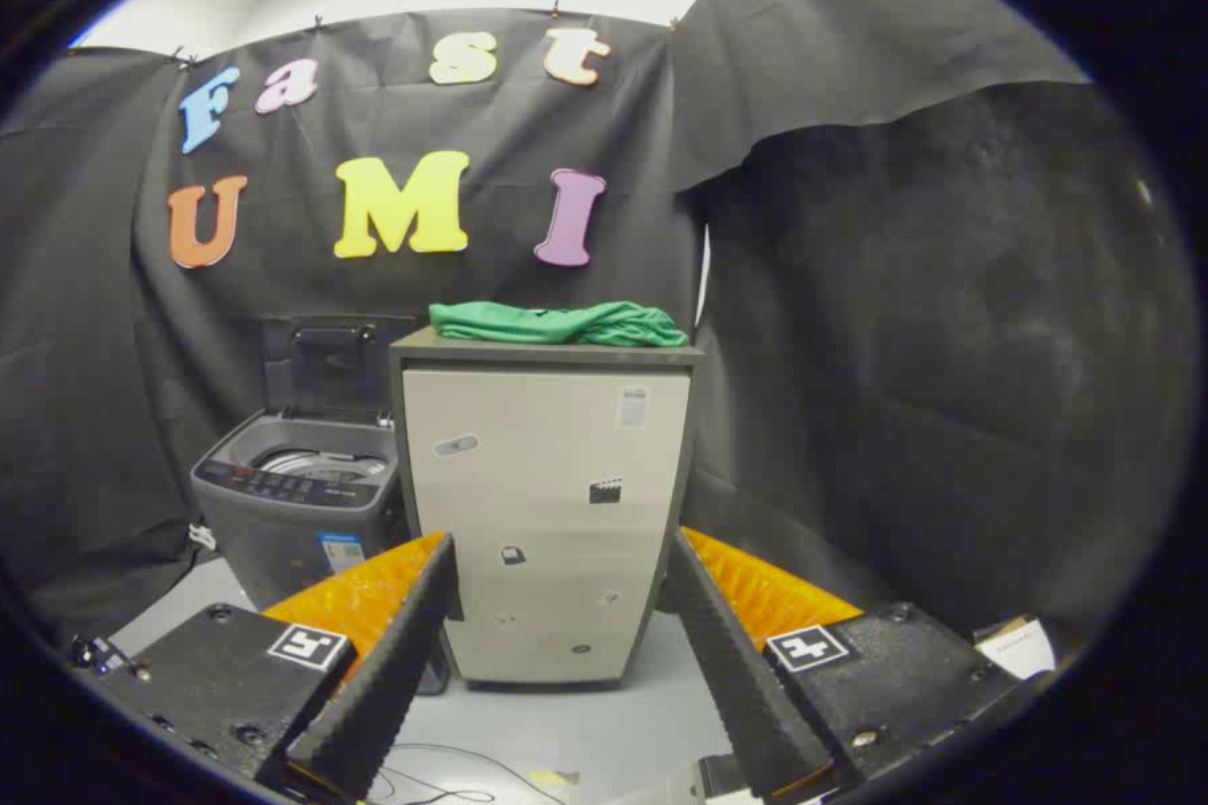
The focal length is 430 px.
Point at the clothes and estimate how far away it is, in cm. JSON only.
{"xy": [559, 322], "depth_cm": 56.0}
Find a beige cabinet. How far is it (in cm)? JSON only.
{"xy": [545, 512], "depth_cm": 54.5}
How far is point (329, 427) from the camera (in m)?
0.741
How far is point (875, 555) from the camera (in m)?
0.500
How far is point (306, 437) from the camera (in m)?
0.742
